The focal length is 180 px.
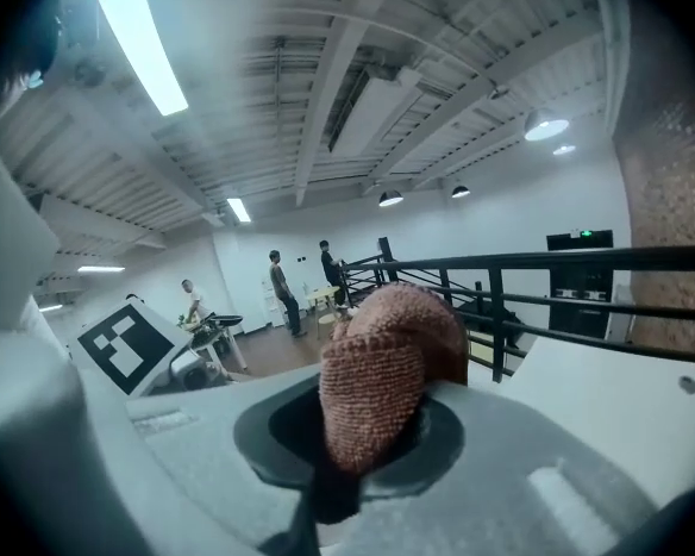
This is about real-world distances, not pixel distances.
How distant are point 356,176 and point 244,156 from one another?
2.740m

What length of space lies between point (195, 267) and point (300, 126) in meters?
3.783

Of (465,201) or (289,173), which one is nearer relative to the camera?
(289,173)

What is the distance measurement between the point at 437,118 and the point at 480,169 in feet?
11.510

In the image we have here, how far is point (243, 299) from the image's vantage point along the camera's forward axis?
13.144 ft

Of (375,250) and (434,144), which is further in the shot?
(375,250)

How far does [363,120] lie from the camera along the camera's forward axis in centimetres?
168.1

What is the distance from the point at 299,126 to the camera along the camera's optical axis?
6.222 ft

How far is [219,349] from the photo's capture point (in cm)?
319.8

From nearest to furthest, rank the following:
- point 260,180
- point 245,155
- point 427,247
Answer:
1. point 245,155
2. point 260,180
3. point 427,247

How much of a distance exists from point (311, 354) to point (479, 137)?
562.2cm

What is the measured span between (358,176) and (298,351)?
4152 mm

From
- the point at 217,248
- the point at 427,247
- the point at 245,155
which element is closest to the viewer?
the point at 245,155

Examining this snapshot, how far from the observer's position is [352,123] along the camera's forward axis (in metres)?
1.707

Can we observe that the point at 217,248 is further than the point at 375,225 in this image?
No

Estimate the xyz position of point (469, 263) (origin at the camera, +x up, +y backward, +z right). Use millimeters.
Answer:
(83, -943, 726)

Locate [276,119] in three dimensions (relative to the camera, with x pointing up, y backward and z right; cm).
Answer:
(186.3, -164.0, -85.9)

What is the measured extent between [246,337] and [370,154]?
4907 millimetres

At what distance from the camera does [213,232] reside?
358.7 cm

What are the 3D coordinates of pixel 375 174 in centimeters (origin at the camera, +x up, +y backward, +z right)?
(246.5, -388.7, 65.1)

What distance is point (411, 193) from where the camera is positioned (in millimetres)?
5170

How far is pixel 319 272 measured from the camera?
4.597 m

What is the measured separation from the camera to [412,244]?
527.3 centimetres
